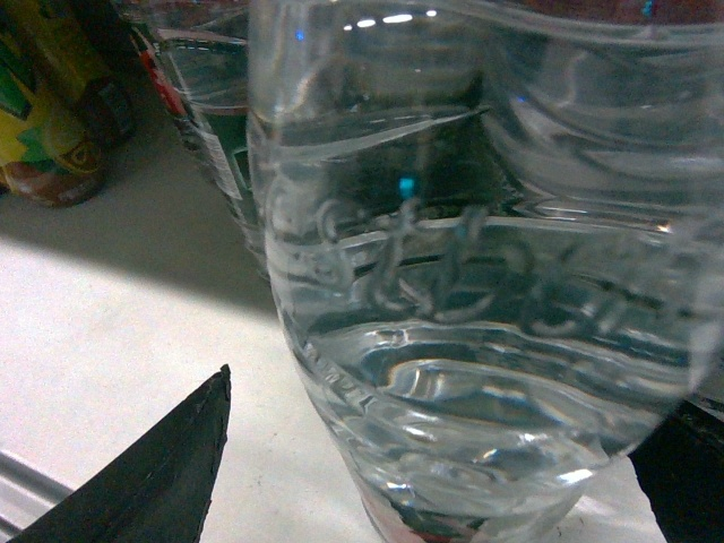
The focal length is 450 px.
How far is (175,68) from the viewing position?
0.156 m

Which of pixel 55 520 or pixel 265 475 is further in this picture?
pixel 265 475

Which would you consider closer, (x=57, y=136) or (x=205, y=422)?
(x=205, y=422)

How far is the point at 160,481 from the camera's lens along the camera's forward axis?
0.071 meters

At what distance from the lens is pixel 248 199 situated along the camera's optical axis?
0.618ft

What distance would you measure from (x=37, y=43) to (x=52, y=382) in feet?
0.701

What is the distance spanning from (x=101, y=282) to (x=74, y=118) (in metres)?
0.121

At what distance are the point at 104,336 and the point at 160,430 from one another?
0.205 meters

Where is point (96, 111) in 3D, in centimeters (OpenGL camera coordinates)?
(-20.0, 12.6, -32.6)

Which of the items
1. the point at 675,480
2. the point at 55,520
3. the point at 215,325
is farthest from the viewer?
the point at 215,325

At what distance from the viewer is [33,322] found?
26.2cm

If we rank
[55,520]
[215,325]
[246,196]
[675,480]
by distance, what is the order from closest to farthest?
[55,520] < [675,480] < [246,196] < [215,325]

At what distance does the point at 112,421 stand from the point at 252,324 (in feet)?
0.263

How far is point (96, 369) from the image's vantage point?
237 millimetres

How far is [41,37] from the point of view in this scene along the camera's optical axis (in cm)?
28.4

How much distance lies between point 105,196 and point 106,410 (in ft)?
0.582

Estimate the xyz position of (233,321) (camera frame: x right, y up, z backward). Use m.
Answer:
(-0.075, -0.021, -0.245)

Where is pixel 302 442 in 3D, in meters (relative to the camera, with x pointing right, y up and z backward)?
(-0.030, -0.071, -0.198)

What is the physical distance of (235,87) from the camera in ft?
0.503

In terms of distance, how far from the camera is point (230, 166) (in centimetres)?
17.7

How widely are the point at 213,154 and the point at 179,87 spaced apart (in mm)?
26

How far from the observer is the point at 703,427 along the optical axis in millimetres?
76
